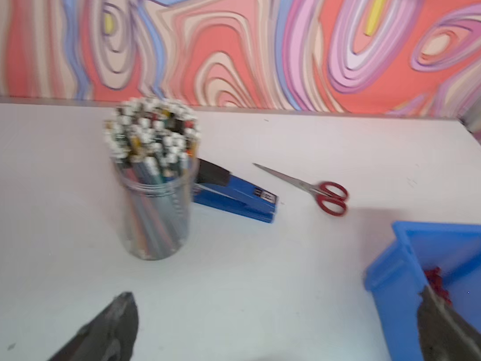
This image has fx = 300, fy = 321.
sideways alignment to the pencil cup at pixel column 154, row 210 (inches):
5.0 to the left
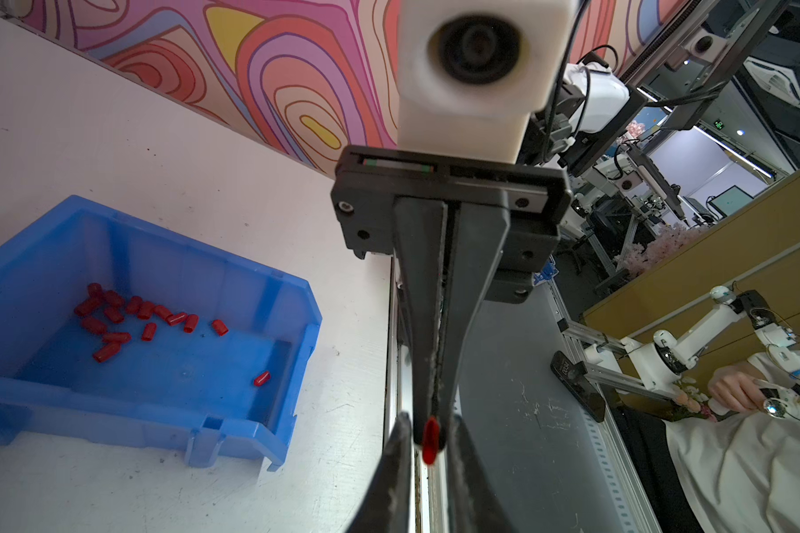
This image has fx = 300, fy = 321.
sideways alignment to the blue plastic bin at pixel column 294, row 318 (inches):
6.3 to the left
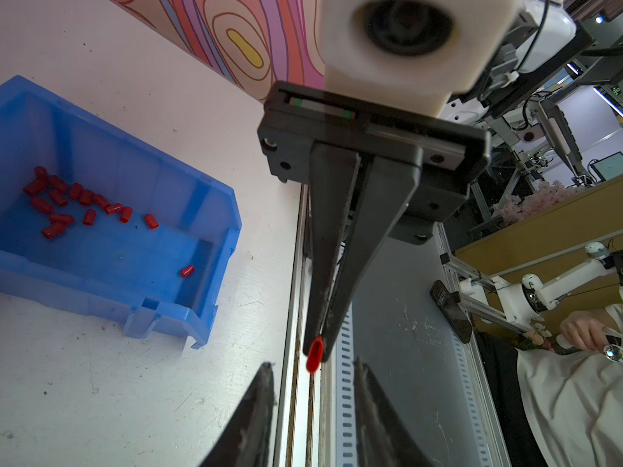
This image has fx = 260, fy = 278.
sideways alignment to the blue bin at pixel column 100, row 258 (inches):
9.6 to the left
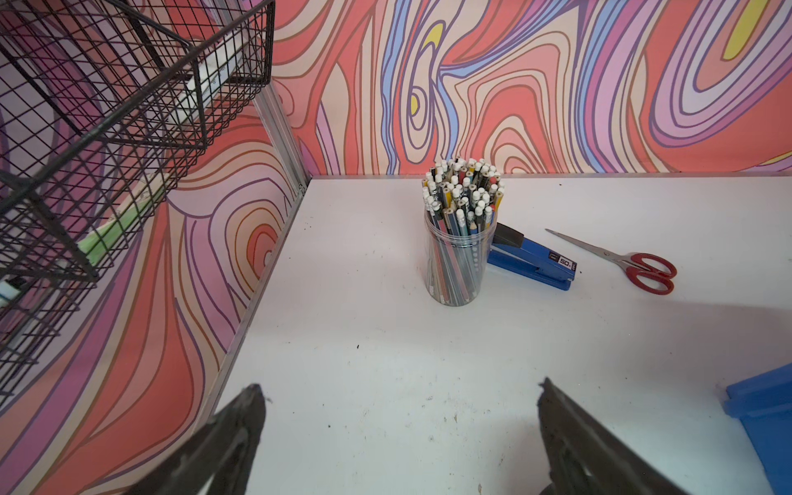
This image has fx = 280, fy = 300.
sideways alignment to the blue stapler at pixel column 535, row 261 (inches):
7.9 to the right
